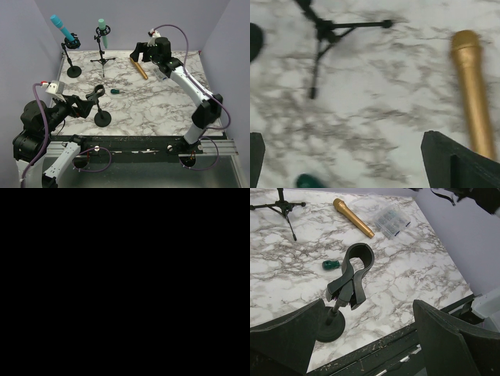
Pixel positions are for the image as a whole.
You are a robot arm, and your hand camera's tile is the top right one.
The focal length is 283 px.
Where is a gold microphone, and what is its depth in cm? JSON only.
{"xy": [472, 91], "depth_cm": 38.9}
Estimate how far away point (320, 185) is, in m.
0.436
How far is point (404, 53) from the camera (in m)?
0.485
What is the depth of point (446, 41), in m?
0.465
